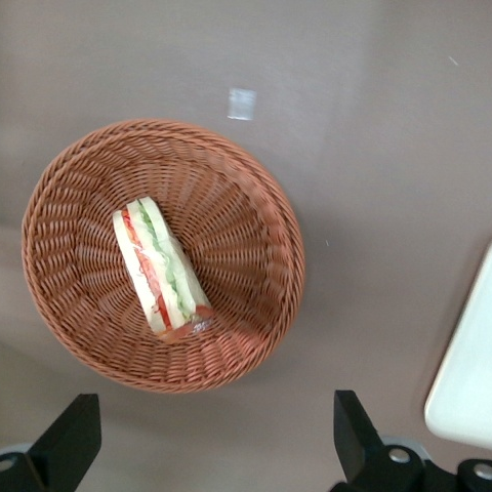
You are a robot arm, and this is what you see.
- The sandwich gets reached by a sideways scan starting at the image centre if the scan goes which way, right or left?
= left
- To extend this photo's scene beyond the sandwich, continuing away from the gripper, should I add canvas on the left or right edge?
= left
